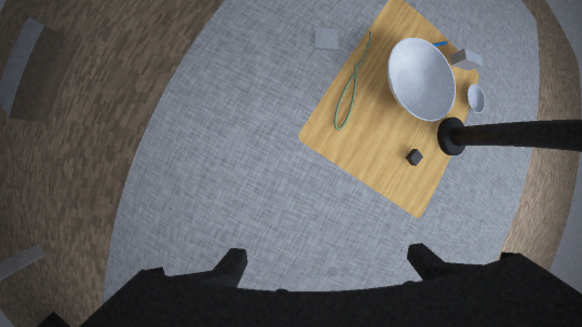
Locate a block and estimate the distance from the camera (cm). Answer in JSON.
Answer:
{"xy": [414, 157], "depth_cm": 41.6}

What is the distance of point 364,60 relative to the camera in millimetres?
414

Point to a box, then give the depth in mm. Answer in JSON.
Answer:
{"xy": [465, 59], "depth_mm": 387}

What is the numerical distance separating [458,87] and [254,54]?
19.23 inches

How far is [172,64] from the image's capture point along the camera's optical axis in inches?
41.73

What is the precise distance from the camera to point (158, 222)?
39.3 cm

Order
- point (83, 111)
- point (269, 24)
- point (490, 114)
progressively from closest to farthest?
point (269, 24) < point (490, 114) < point (83, 111)

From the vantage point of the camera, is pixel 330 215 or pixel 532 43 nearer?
pixel 330 215

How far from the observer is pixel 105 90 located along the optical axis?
1.019m

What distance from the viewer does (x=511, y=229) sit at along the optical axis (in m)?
1.408

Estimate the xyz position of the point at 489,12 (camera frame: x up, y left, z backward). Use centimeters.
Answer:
(52.0, -67.5, -44.8)

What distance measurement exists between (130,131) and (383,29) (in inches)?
50.42

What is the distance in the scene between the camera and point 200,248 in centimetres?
40.4

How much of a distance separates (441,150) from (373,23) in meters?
0.326

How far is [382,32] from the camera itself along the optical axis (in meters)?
0.414

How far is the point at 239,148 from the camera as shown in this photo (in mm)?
401

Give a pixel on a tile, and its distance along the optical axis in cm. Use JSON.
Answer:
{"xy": [326, 39], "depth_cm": 40.0}

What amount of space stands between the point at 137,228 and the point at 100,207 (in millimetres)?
1094

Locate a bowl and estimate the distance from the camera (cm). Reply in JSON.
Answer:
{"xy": [421, 79], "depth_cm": 42.5}

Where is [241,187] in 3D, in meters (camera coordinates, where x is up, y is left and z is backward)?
(-0.043, 0.089, -0.405)
